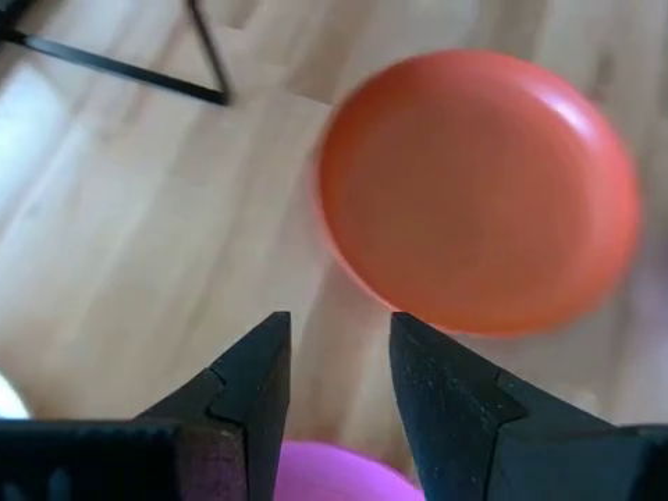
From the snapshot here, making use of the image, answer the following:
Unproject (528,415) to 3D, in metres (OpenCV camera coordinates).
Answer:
(0.026, 0.022, 0.062)

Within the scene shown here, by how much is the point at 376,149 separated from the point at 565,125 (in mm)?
130

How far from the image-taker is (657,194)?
321 millimetres

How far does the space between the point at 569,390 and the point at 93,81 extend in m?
0.404

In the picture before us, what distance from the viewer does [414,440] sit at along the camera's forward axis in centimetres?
9.0

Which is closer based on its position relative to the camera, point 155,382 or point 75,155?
point 155,382

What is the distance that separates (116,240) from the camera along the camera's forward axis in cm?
30.2

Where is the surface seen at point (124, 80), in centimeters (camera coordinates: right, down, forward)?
(-16.7, -13.6, 34.7)

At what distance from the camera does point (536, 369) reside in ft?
0.919

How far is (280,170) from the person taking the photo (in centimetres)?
32.3

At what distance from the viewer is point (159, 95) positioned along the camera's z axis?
0.343 m

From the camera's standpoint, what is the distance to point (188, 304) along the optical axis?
0.289m

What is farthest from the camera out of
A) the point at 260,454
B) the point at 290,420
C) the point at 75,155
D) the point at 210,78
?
the point at 210,78

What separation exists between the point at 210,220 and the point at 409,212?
0.136m

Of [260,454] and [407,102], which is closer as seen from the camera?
[260,454]

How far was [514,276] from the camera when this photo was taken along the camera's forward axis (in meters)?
0.291

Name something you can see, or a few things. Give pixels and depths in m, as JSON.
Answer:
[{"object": "orange plate", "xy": [478, 188], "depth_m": 0.313}]

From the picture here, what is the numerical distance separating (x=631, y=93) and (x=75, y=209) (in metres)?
0.417
